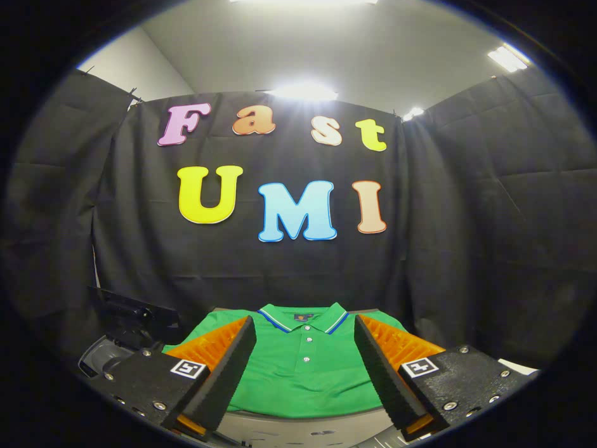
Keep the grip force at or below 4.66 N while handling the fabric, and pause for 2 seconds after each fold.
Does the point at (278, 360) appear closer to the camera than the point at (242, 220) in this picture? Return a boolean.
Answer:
True
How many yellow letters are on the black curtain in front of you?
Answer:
Two
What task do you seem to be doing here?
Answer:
You seem to be getting ready to handle or fold a shirt laid out in front of you.
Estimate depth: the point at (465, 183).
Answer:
0.689 meters
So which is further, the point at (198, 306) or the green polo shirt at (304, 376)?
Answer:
The point at (198, 306)
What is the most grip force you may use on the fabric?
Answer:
4.66 N
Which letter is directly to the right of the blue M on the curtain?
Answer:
The letter I is directly to the right of the blue M.
